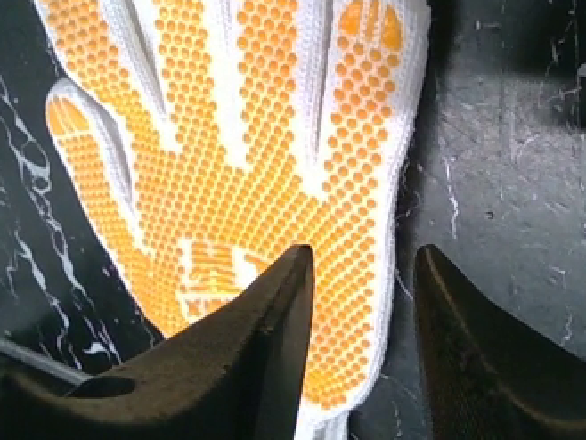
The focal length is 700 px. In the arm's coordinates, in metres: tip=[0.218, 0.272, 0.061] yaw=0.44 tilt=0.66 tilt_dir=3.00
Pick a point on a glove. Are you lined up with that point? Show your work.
Glove: pixel (228, 122)
Where the gripper would land if it went straight down: (465, 169)
Error right in the picture ≈ -0.066 m
Error up in the picture ≈ 0.002 m
Picture right, in the arm's axes = (cos(yaw), sin(yaw)) = (cos(0.44), sin(0.44)) = (0.905, 0.426)
Picture up, in the arm's axes = (-sin(yaw), cos(yaw)) = (-0.426, 0.905)
Move = error right × picture right + error up × picture up = -0.066 × (0.905, 0.426) + 0.002 × (-0.426, 0.905) = (-0.061, -0.026) m
Target = tip + move = (0.218, 0.272) + (-0.061, -0.026) = (0.157, 0.246) m
Length of the move = √((-0.061)² + (-0.026)²) = 0.066 m
Lined up (within 0.02 m)? 0.066 ≥ 0.02, so no
